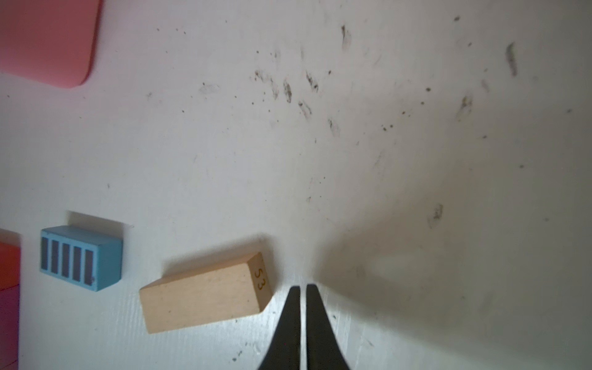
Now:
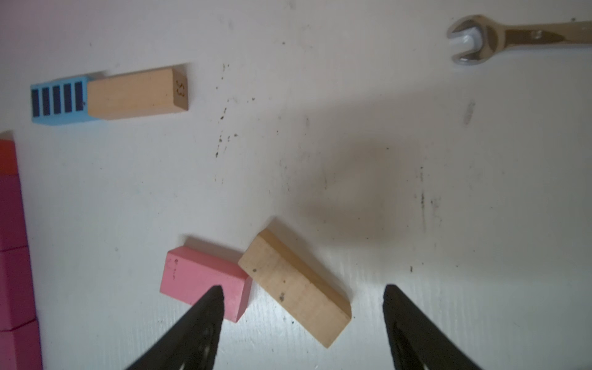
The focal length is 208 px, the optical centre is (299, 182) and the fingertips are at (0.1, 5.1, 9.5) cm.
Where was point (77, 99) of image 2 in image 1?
[86, 270]
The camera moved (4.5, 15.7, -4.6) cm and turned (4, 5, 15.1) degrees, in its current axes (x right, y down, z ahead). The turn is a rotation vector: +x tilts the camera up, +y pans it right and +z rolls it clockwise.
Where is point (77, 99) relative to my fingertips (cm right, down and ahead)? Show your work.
In image 1: (86, 270)
Lens distortion: small
Corrected for the turn = (86, 270) rotated by (-4, -5, -15.1) degrees = (72, 361)
Parallax in y = 361 - 99 = 262 px
Pixels from centre = 361 - 182 = 179 px
Depth = (focal length * move down - pixels from centre * move ahead) / parallax = (208 * 15.7 - 179 * (-4.6)) / 262 = (3265.6 - (-823.4)) / 262 = 4089 / 262 = 15.6 cm
Right of the camera: about -16.7 cm
Down from the camera: about -5.8 cm
From the fingertips = (right, down, depth) - fingertips = (-16.7, -5.8, 15.6) - (0.1, 5.1, 9.5) = (-16.8, -10.9, 6.1) cm
If I closed now, would that point be between the fingertips? no
